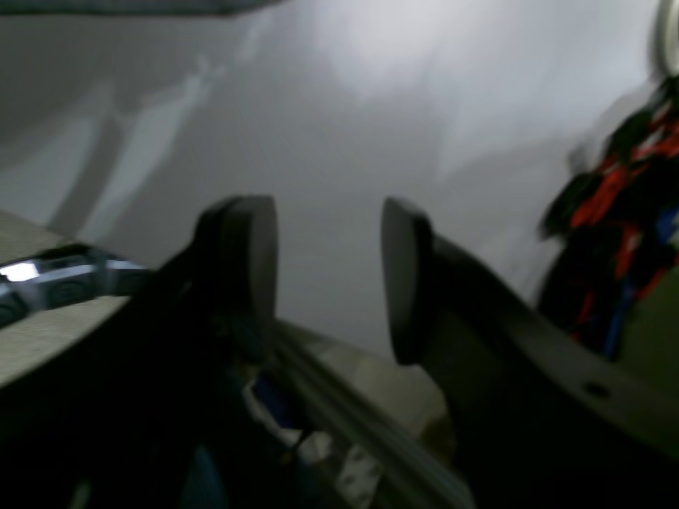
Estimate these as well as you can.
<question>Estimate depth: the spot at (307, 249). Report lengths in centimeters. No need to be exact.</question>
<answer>29</answer>
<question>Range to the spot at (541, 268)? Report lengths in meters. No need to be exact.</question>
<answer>0.56</answer>
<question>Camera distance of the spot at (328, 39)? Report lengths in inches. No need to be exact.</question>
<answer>10</answer>
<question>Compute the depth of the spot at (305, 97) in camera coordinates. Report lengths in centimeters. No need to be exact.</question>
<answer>25</answer>
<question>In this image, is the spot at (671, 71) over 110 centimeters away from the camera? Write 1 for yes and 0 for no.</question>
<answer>0</answer>
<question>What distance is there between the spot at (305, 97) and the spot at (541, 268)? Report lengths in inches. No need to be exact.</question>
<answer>18</answer>
